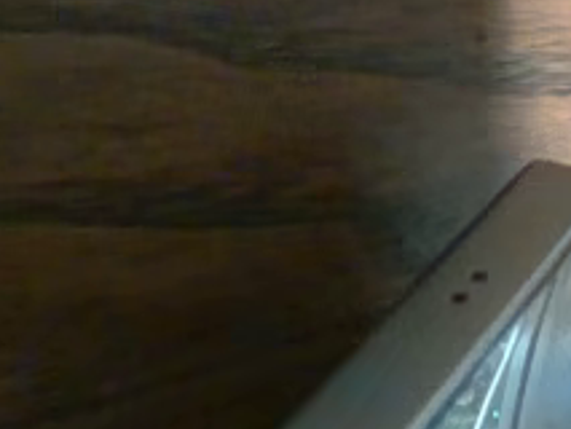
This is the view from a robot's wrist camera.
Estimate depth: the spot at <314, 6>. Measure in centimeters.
7.7 centimeters

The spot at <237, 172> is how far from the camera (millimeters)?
79 millimeters

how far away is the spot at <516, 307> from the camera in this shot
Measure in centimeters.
6.1 centimeters

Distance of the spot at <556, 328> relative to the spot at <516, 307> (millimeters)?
10 millimeters

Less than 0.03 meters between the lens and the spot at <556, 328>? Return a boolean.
False

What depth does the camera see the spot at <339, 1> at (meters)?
0.078 meters

